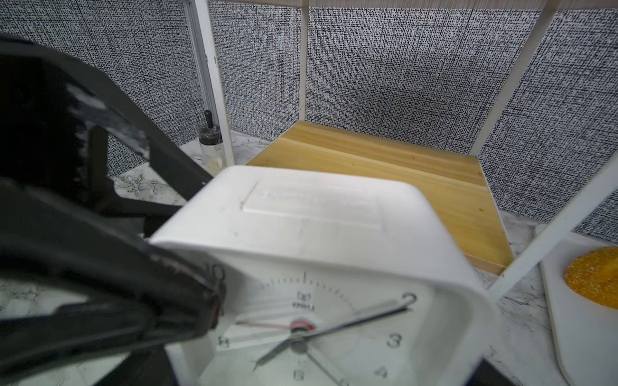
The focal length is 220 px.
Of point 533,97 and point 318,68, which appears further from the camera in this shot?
point 318,68

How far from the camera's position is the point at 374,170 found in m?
0.294

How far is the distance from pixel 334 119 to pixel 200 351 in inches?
23.96

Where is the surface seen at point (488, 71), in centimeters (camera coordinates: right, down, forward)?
(35.7, -20.5, 41.0)

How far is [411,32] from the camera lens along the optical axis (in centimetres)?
45.2

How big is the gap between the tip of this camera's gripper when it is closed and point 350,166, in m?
0.228

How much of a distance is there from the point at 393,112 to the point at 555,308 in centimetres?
42.6

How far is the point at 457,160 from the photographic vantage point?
31.1 cm

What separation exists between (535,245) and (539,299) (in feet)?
0.908

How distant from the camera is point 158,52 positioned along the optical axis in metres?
0.619

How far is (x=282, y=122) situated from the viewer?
0.708 m

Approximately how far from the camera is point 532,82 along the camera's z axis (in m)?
0.396

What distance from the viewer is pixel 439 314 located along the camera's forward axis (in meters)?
0.051

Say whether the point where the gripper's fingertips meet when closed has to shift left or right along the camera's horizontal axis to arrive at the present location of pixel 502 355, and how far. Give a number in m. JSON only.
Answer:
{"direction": "right", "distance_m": 0.253}

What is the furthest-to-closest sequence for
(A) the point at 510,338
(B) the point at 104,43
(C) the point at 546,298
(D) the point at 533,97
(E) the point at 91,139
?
(B) the point at 104,43 → (D) the point at 533,97 → (C) the point at 546,298 → (A) the point at 510,338 → (E) the point at 91,139

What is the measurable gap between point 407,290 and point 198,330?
0.165ft

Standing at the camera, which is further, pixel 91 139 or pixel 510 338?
pixel 510 338

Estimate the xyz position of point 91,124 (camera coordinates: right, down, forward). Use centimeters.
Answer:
(-7.4, -2.0, 7.6)

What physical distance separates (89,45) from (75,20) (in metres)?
0.044

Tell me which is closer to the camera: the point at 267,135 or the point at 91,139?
the point at 91,139

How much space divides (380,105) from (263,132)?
402 millimetres

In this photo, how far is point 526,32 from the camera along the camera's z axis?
36.8 centimetres

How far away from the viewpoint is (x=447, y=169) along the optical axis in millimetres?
294

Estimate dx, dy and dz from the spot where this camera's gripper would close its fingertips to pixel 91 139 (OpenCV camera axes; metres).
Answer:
(-0.076, -0.066, -0.018)

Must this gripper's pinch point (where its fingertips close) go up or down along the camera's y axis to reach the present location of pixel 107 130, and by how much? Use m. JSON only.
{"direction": "up", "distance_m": 0.070}

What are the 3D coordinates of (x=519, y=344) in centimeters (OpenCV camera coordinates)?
(28.5, 19.2, 28.2)

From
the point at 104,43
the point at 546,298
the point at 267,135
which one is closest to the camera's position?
the point at 546,298
